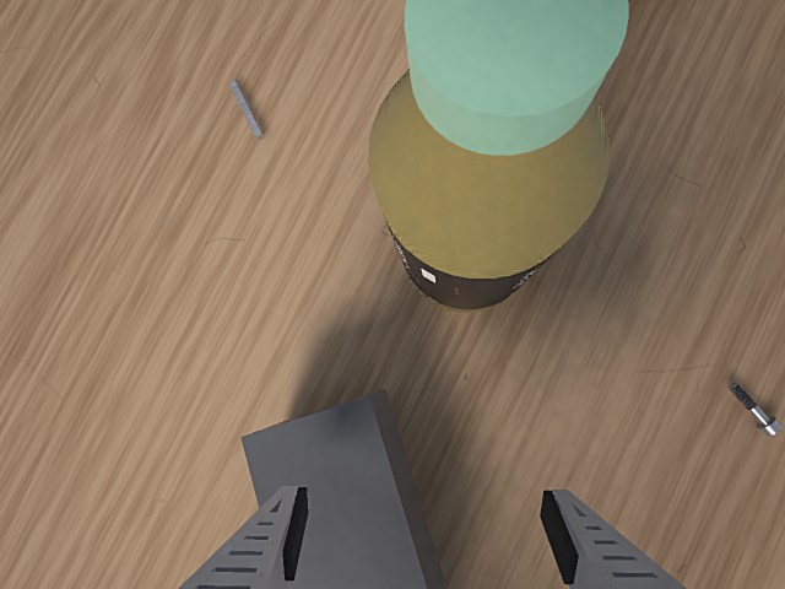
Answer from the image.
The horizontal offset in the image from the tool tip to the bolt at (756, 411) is 5.1 in right.
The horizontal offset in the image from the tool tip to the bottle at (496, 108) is 0.2 in right.
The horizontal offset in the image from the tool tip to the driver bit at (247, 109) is 3.0 in left.
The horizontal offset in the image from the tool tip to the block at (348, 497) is 0.9 in left.
